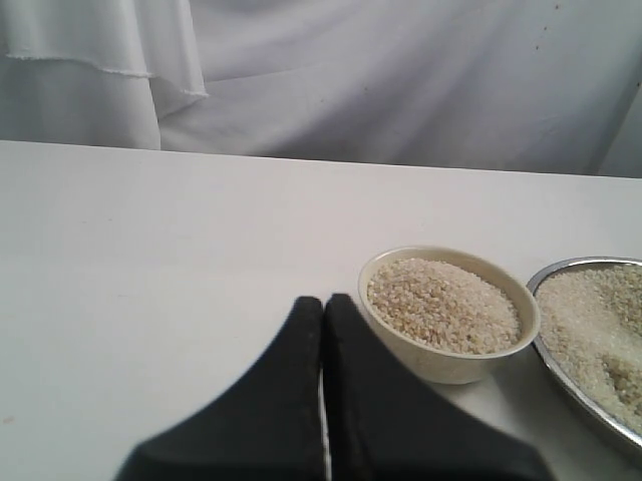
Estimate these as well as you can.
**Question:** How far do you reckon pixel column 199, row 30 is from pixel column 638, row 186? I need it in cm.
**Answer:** roughly 63 centimetres

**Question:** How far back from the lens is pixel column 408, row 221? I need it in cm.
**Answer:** roughly 55 centimetres

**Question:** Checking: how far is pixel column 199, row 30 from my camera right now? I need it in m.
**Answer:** roughly 0.70 metres

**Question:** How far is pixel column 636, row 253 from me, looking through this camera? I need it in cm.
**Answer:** roughly 52 centimetres

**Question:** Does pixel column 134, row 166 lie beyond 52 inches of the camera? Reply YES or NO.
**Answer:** NO

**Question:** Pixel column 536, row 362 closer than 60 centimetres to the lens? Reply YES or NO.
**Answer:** YES

